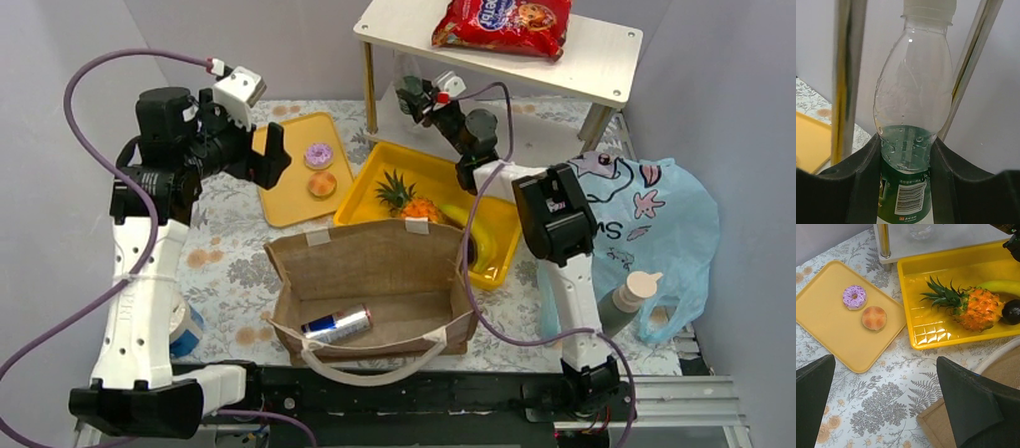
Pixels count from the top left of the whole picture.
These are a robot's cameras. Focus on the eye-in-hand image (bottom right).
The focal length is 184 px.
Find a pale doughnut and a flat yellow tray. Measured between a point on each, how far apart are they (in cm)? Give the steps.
Pale doughnut: pixel (874, 318), depth ≈ 47.3 cm
Flat yellow tray: pixel (830, 327), depth ≈ 51.4 cm
Gap in the image plane ≈ 12.8 cm
Depth gap = 51.4 - 47.3 = 4.1 cm
Total distance = √(gap in the image plane² + depth gap²) = √(12.8² + 4.1²) = 13.4 cm
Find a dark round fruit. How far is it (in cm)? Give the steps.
Location: (1015, 311)
Edge pixels: (1015, 299), (1015, 324)
Apparent size = 324 - 299 = 25 px
Real size ≈ 6.1 cm
Depth = focal length · real size / apparent size = 184 · 6.1 / 25 = 44.9 cm
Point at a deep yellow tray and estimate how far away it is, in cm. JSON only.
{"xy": [927, 338], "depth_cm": 48.7}
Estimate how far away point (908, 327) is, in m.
0.438
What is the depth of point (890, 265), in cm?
53.3
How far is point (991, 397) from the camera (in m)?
0.072
